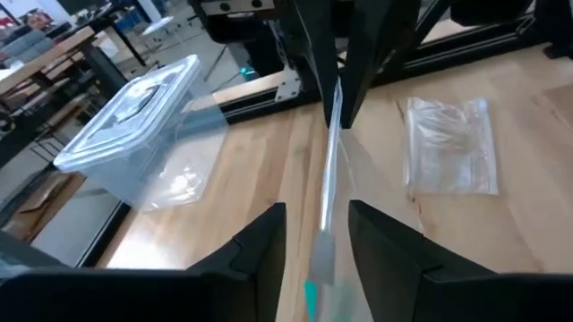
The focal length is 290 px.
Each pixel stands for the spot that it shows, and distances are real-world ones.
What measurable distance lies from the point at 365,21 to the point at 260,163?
0.381 meters

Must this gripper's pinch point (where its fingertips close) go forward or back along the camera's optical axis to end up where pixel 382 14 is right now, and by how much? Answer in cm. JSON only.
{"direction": "forward", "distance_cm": 2.1}

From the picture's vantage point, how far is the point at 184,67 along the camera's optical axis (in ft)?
1.712

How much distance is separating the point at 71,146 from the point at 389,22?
514mm

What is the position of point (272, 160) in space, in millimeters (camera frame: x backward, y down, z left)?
(-492, -4, 26)

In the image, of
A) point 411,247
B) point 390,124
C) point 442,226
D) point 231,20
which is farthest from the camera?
point 390,124

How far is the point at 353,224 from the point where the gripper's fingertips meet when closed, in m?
0.017

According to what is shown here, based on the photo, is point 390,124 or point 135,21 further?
point 135,21

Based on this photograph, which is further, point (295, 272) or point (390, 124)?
point (390, 124)

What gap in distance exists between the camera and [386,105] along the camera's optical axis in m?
0.478

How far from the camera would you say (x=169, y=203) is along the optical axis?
513mm

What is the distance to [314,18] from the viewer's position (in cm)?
14.0

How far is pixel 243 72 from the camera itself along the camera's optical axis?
2486 mm

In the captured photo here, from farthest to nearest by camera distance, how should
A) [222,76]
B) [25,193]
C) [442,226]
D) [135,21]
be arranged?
[135,21]
[222,76]
[25,193]
[442,226]

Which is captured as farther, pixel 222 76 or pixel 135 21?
pixel 135 21

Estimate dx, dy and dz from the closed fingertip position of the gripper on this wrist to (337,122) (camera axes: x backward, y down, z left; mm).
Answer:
(-21, -37, -12)

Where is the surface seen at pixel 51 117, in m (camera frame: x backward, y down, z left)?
(-2.107, -0.335, 1.741)

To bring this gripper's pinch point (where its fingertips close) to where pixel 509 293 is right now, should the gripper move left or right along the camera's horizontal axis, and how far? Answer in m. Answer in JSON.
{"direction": "right", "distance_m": 0.019}

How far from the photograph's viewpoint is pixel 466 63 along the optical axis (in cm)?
47.2

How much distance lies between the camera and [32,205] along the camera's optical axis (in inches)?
61.07

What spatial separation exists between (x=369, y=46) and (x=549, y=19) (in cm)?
45.4

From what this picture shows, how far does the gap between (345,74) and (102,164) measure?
1.376 ft

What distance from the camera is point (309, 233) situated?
35.9cm

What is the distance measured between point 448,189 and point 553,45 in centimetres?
29.6

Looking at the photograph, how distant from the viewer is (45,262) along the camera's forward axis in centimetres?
145.5

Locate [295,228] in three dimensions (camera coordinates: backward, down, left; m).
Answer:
(-0.374, 0.084, -0.010)

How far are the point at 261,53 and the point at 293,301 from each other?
2167 mm
